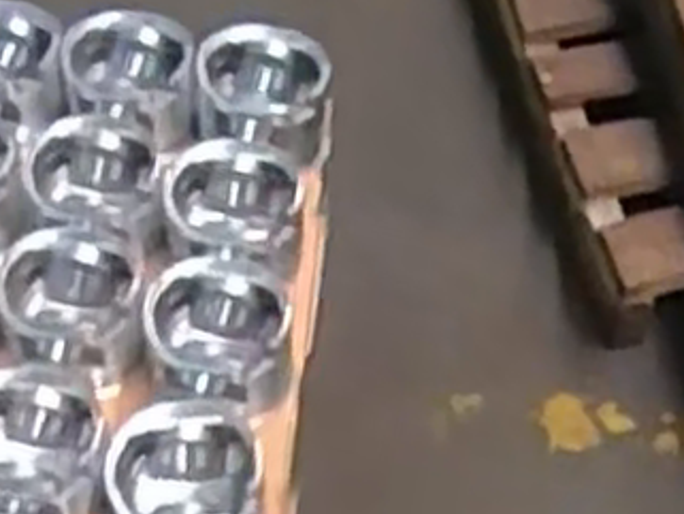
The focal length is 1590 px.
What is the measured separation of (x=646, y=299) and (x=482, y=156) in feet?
0.999

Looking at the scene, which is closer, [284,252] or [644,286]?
[284,252]

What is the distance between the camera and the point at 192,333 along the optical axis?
126.2 centimetres

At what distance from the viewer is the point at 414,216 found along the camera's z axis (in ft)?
5.816

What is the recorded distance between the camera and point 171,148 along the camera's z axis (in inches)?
54.28

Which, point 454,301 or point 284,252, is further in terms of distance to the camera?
point 454,301

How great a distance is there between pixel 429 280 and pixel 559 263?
0.139m

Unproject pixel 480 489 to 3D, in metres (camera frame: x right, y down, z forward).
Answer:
(0.136, 0.228, 1.556)

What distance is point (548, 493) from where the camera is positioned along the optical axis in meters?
1.549

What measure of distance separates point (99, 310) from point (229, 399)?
0.483 ft

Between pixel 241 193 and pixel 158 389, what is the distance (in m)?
0.187

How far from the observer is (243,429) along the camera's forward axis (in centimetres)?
121.2

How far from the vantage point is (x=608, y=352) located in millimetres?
1605

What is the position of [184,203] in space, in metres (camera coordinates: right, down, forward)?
(-0.132, -0.045, 1.340)

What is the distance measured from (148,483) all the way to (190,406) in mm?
66

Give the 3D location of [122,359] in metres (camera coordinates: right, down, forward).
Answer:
(-0.176, 0.082, 1.280)

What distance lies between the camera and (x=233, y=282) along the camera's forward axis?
1.275 meters

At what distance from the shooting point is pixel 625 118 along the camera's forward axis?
1.662 m

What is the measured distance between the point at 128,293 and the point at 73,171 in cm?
14.1

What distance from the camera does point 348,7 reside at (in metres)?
2.056
